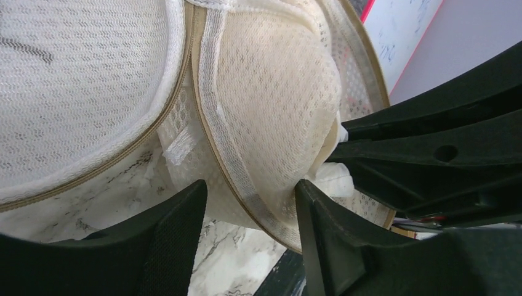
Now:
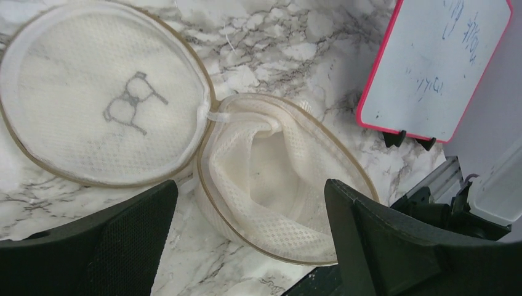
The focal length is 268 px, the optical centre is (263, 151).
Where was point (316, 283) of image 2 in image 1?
[279, 275]
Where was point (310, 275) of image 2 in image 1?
[274, 269]
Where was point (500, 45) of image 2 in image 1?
[433, 20]
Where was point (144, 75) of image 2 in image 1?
out of view
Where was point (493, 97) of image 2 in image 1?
[419, 70]
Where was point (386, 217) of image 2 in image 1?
on the gripper
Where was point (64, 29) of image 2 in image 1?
out of view
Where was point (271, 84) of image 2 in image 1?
hidden
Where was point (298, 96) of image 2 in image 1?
hidden
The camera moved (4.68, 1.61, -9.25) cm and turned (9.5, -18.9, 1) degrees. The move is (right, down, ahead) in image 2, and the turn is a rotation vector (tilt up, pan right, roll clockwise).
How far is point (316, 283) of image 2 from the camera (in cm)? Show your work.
Same point in image 1: (279, 275)
Lens distortion: small
Without the rotation = (279, 275) rotated by (-9.5, 18.9, -1) degrees = (383, 347)
Parallax in x = 383 - 316 = 67 px
Pixels from centre = 383 - 263 = 120 px
Depth = (focal length * move right - pixels from centre * move ahead) / parallax = (268 * 4.68 - 120 * (-9.25)) / 67 = (1254.24 - (-1110)) / 67 = 2364.24 / 67 = 35.3 cm
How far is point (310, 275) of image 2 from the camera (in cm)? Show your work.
Same point in image 1: (274, 269)
Lens distortion: small
Without the rotation = (274, 269) rotated by (-9.5, 18.9, -1) degrees = (376, 338)
Parallax in x = 376 - 310 = 66 px
Pixels from centre = 376 - 263 = 113 px
Depth = (focal length * move right - pixels from centre * move ahead) / parallax = (268 * 4.68 - 113 * (-9.25)) / 66 = (1254.24 - (-1045.25)) / 66 = 2299.49 / 66 = 34.8 cm
